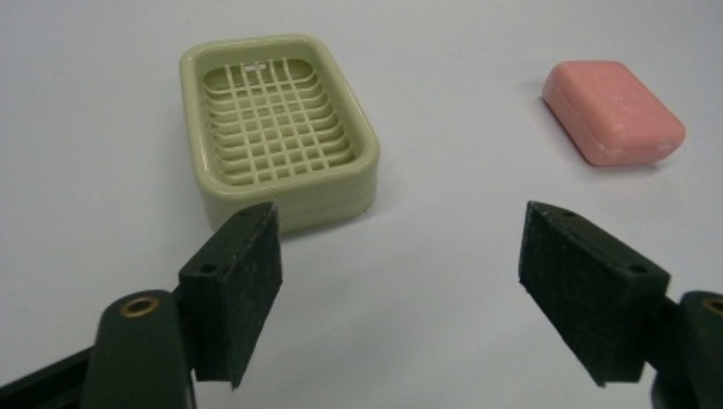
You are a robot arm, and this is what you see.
[request] Tell me the coordinates of the soap in the camera's frame of reference, where the axes are x right, y down, z forward, in cm.
[reply] (14.8, -5.6, 21.7)
